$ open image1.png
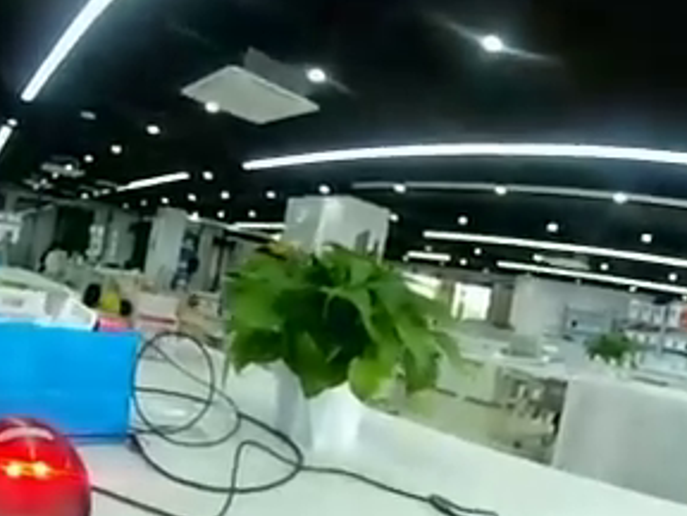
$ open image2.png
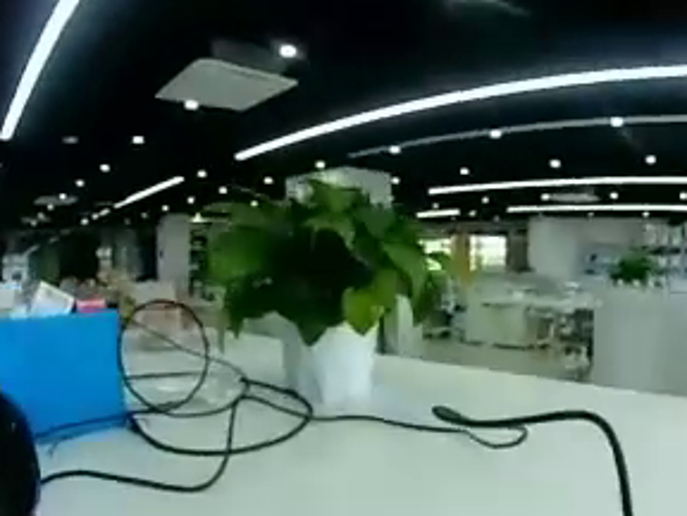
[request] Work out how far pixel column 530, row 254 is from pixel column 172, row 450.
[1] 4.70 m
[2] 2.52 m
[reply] [1]
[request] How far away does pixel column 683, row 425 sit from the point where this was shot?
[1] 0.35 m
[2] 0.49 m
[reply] [2]
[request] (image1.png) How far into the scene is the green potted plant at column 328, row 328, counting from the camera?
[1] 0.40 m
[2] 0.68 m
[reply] [2]
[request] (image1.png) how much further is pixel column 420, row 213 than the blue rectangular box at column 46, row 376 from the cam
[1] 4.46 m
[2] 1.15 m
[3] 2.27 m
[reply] [1]
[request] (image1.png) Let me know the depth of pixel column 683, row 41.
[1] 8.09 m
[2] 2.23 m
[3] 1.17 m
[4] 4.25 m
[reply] [2]
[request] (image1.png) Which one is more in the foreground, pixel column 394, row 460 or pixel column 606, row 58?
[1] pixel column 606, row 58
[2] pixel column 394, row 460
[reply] [2]
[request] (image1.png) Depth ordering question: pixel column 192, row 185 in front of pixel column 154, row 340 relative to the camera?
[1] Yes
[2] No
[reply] [2]
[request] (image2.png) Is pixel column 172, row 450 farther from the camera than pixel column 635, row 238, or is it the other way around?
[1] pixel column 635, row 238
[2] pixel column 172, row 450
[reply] [1]
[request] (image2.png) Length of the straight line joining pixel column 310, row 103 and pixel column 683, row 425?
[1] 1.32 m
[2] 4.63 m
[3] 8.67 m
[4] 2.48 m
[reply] [2]
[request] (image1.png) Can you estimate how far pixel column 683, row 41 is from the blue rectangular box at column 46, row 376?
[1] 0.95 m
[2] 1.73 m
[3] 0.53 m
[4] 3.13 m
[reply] [4]
